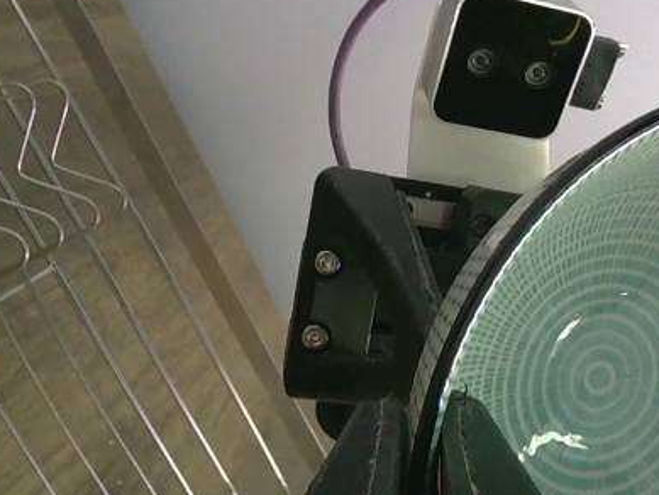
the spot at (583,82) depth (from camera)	20cm.
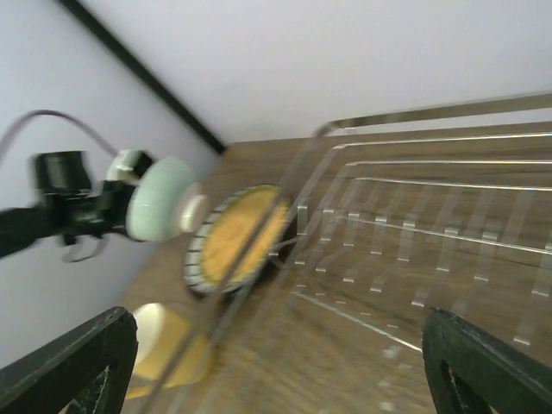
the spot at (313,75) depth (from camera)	49cm.
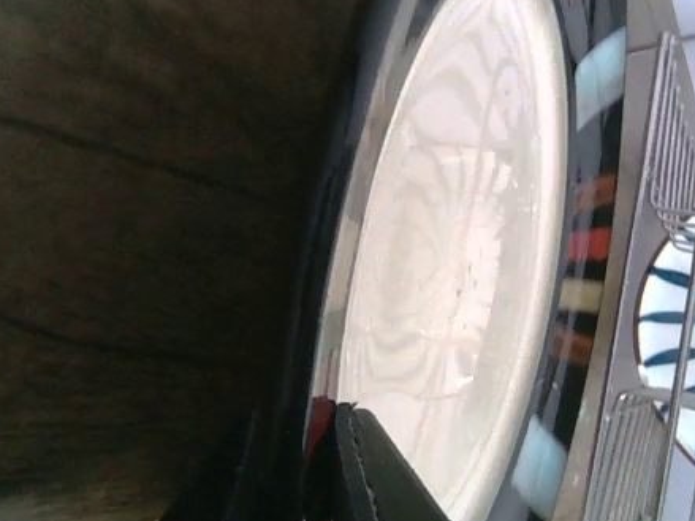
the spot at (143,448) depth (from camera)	10cm.
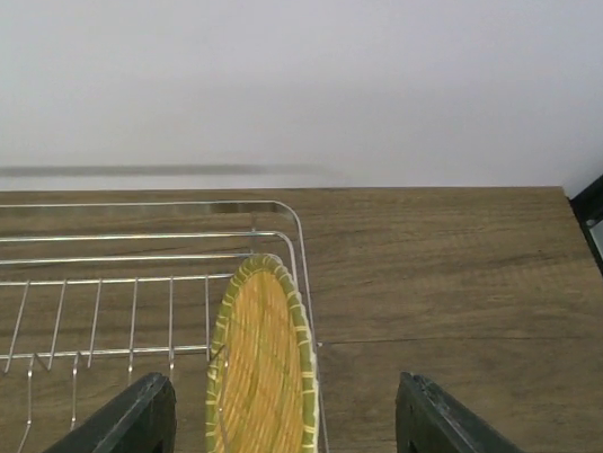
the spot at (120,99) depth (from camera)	34cm.
